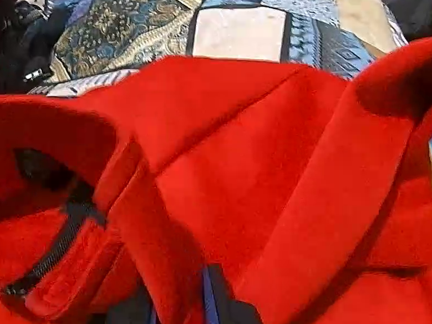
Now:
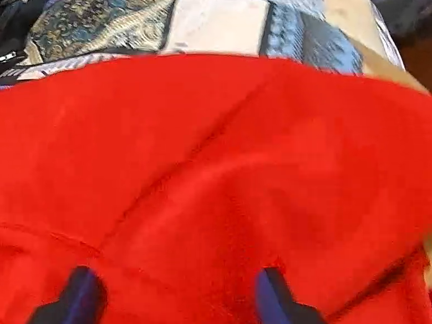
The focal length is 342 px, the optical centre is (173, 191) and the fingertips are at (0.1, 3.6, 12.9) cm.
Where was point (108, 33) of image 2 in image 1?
[133, 49]
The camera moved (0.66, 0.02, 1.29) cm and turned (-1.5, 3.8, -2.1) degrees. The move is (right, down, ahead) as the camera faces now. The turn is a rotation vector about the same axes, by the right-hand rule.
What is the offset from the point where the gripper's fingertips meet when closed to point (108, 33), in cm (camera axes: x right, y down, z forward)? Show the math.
In image 1: (133, 49)
Lens distortion: too large to triangulate
Depth by eye ~ 30.1 cm
Right of the camera ~ -6.3 cm
Down from the camera ~ -15.2 cm
Offset = (right, down, depth) - fingertips = (-6.3, -15.2, 30.1) - (0.1, 3.6, 12.9) = (-6.4, -18.8, 17.2) cm
Between the fingers? no
